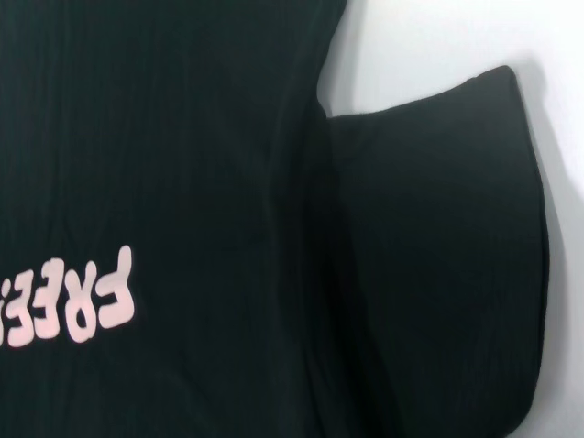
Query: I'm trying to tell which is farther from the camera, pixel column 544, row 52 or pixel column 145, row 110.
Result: Pixel column 145, row 110
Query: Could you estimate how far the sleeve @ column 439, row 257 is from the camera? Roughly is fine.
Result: 21cm
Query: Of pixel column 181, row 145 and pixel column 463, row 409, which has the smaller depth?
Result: Pixel column 463, row 409
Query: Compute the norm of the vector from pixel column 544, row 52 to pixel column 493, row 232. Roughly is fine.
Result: 7cm
